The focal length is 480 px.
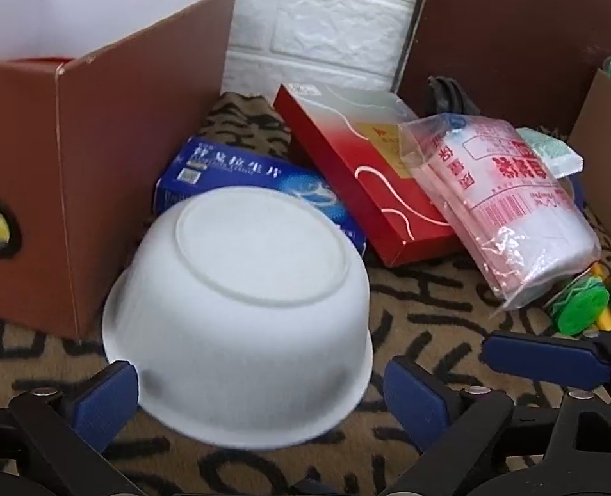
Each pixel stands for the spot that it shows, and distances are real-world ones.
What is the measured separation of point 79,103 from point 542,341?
18.0cm

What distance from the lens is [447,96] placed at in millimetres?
288

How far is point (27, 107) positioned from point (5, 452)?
85 millimetres

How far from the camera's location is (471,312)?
0.793 feet

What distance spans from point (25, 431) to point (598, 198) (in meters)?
0.467

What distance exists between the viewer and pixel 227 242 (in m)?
0.164

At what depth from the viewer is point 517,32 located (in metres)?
0.382

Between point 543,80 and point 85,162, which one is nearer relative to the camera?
point 85,162

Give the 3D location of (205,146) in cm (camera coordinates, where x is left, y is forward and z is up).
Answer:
(5.6, 26.4, 5.8)

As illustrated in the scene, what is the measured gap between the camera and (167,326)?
5.83 inches

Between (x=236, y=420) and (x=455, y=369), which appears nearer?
(x=236, y=420)

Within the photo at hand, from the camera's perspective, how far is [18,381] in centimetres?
14.7

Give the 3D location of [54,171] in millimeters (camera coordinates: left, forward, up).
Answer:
(70, 120, 22)

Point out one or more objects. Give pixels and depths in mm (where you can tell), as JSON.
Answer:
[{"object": "white bowl", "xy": [244, 303], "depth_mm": 147}, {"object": "green cap", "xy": [581, 307], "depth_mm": 237}, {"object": "pink plastic packet", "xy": [508, 201], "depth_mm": 227}, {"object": "red box", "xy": [366, 175], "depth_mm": 246}, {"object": "blue carton", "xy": [244, 175]}]

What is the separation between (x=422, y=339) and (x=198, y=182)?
0.135 m

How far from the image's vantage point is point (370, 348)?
20.0 centimetres

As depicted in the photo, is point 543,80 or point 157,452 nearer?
point 157,452

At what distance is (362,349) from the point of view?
18.6cm
